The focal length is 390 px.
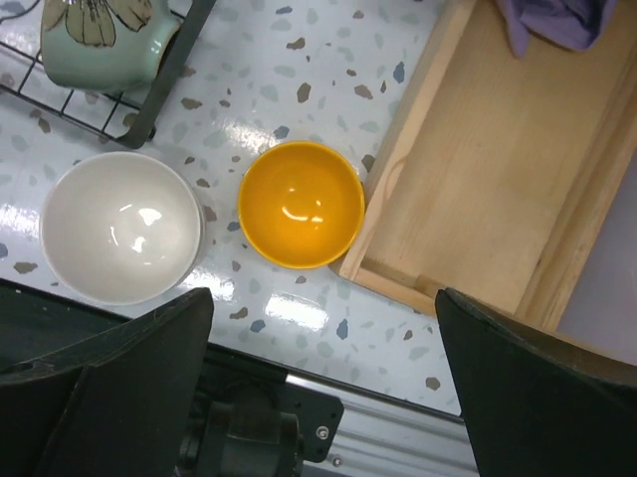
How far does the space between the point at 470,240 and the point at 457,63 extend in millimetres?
189

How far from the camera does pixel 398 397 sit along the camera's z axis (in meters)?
0.434

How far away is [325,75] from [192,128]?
14.2 centimetres

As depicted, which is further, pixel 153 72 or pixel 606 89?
pixel 606 89

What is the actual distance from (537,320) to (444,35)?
30.1 centimetres

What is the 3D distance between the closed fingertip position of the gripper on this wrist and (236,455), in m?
0.179

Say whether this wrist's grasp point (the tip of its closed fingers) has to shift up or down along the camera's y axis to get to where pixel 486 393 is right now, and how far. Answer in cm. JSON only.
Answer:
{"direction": "down", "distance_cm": 2.1}

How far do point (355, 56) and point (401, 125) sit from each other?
94 millimetres

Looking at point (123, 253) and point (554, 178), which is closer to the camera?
point (123, 253)

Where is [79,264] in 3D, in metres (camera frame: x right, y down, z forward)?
(-0.195, 0.016, 0.305)

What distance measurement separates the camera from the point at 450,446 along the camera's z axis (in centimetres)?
44.6

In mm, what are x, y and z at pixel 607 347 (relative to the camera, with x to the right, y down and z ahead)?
(271, 99, 373)

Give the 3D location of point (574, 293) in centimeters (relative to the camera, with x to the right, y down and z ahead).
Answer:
(27.6, 5.5, 43.0)

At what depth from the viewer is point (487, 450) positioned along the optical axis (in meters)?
0.102

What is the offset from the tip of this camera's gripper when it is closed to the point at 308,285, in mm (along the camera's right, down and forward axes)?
(-18, 25, 256)

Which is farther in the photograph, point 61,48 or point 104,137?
point 104,137

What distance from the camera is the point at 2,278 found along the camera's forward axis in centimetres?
35.7

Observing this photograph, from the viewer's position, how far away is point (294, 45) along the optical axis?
0.383 meters

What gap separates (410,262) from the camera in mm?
417

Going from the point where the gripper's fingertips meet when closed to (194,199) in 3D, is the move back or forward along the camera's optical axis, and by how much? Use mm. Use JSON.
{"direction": "forward", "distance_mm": 151}

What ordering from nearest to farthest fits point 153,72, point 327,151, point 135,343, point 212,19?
point 135,343
point 153,72
point 327,151
point 212,19

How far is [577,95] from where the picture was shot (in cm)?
43.2

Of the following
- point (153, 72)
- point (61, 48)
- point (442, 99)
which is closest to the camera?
point (61, 48)

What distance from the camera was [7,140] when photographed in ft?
1.145

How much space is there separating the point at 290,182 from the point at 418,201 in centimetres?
13.9

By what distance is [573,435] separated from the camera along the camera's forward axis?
0.215 feet

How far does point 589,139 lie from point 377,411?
1.275 feet
